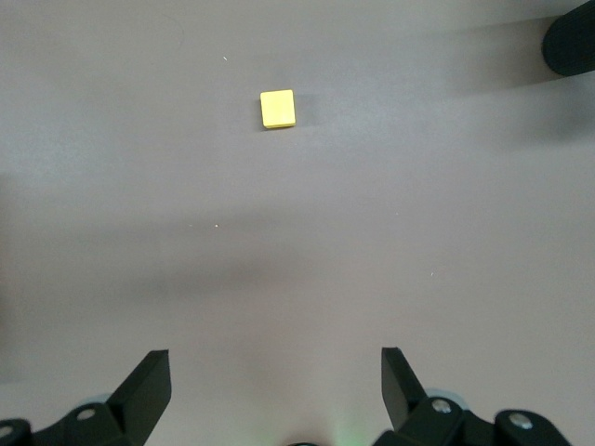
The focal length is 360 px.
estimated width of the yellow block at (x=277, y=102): 0.048 m
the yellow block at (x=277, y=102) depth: 0.547 m
